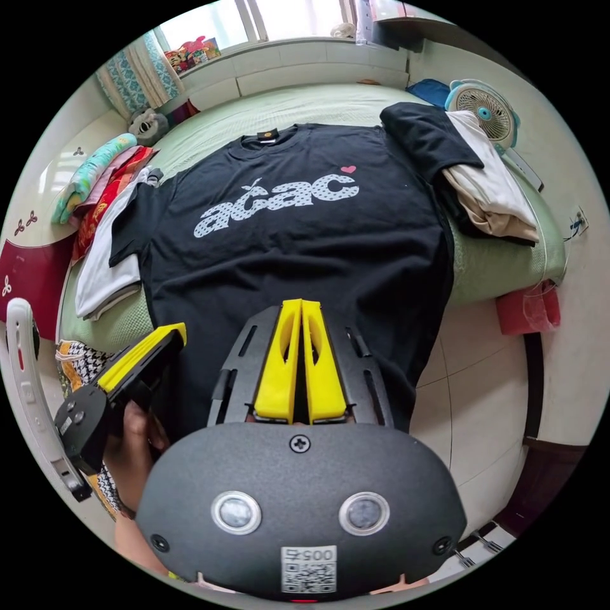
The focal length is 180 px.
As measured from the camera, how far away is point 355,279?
0.578 feet

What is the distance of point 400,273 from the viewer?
167 mm

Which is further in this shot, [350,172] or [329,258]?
[350,172]

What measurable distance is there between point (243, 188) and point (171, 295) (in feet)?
0.671

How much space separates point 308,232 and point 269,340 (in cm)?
15.6

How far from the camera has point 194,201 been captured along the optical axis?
252 mm

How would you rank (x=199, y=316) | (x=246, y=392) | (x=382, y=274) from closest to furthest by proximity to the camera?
(x=246, y=392)
(x=382, y=274)
(x=199, y=316)

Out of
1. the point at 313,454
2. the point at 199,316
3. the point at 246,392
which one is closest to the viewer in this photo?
the point at 313,454

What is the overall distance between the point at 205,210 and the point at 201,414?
0.299 m

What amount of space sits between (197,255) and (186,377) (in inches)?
6.54

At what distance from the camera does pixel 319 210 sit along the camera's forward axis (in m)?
0.206

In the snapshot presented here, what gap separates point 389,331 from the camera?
0.539ft

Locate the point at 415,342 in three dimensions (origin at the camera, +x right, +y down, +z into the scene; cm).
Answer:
(11.6, 3.6, 16.6)

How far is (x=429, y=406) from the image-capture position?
1.571 ft

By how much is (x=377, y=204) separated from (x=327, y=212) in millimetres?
68

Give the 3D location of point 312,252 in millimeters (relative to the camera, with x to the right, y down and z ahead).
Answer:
(6, -63, 192)

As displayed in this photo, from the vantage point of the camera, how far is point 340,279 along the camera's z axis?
17.9cm

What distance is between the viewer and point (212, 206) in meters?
0.245

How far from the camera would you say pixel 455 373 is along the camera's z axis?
48.8 centimetres

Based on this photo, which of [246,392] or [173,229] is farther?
[173,229]

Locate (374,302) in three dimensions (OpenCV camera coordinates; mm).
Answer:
(67, -7, 168)

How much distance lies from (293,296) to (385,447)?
156 millimetres

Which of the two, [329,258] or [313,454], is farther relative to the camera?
[329,258]
